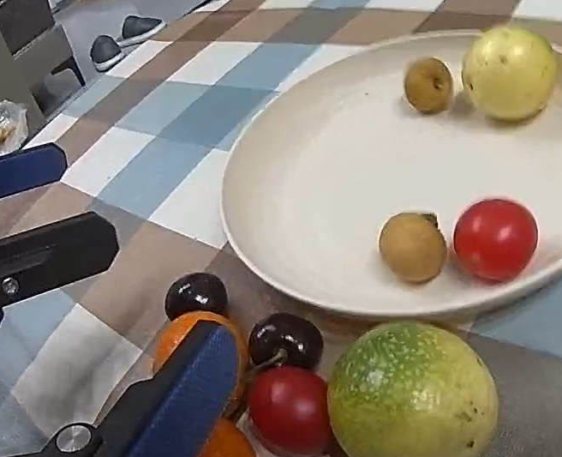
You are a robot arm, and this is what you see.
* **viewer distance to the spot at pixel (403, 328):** 6.9 inches
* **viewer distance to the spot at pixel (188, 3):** 98.5 inches
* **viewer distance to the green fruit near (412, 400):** 6.0 inches
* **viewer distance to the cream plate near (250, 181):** 12.5 inches
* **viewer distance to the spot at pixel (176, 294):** 10.3 inches
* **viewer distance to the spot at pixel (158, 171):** 16.0 inches
